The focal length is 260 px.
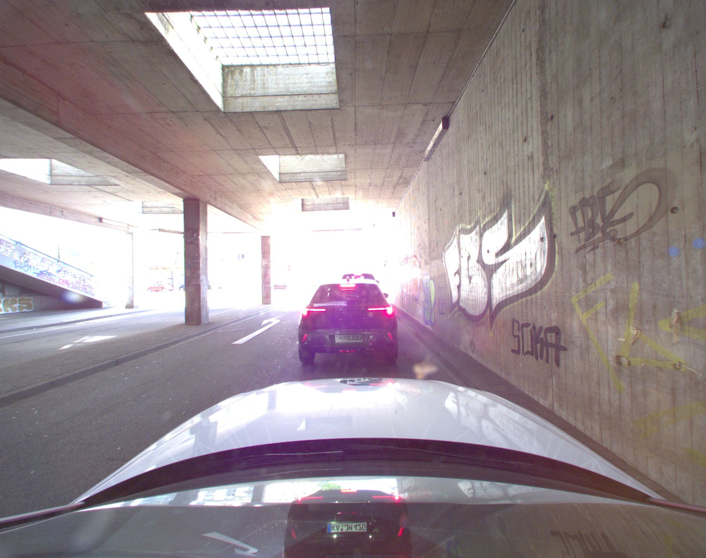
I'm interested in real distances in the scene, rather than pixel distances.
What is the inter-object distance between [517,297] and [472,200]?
2017mm

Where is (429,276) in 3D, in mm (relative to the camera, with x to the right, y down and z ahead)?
(1995, -17, 7380)

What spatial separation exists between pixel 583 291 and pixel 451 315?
342 centimetres

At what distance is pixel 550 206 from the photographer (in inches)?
109

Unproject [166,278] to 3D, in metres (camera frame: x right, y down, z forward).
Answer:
(-35.17, 0.25, 48.45)

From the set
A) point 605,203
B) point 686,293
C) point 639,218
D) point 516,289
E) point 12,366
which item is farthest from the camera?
point 12,366

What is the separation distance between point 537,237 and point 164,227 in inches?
748

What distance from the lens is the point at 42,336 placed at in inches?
317

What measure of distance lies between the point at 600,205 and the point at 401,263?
32.2 feet

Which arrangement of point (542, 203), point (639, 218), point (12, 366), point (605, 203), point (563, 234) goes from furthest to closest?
point (12, 366)
point (542, 203)
point (563, 234)
point (605, 203)
point (639, 218)

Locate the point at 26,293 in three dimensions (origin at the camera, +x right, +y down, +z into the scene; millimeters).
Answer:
(-16903, 796, 13486)

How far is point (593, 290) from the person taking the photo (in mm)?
2287

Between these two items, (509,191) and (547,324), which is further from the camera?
(509,191)

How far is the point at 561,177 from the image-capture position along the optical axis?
8.58 ft

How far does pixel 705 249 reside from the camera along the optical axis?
156 cm

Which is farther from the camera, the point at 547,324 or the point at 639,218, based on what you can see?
the point at 547,324

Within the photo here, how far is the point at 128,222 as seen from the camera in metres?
14.7

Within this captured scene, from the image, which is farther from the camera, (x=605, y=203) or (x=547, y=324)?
(x=547, y=324)

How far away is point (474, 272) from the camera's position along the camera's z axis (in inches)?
181

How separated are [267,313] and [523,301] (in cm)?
1097

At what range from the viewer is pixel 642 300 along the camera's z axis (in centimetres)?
191

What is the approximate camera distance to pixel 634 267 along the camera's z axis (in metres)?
1.96

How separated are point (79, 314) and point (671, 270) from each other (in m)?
19.4
